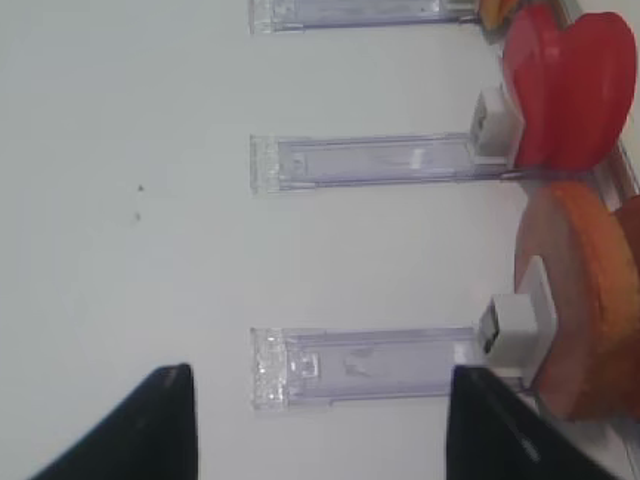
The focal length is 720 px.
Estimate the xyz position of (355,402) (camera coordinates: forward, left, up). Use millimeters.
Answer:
(333, -16, -74)

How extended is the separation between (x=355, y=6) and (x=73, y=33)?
0.630 ft

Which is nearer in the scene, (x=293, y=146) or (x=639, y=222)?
(x=639, y=222)

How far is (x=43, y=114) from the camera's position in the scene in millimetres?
442

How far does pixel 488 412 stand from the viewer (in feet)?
0.32

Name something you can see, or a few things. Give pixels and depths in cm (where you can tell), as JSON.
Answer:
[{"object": "clear rack", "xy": [359, 367]}, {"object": "bun halves", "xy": [634, 310], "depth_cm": 25.3}]

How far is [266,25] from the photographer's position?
0.49 m

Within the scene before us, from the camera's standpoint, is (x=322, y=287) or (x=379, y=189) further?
(x=379, y=189)

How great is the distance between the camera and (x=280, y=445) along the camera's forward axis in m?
0.32

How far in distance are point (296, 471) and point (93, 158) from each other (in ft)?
0.71

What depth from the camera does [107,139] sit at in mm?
429

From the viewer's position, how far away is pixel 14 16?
1.626 feet

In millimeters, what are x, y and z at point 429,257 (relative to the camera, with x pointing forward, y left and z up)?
(379, -57, -9)

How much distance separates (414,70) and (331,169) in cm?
9.8

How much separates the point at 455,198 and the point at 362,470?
0.527ft

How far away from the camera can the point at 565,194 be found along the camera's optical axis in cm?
28.2

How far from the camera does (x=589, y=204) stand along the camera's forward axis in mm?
274

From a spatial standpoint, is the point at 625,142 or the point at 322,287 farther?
the point at 625,142
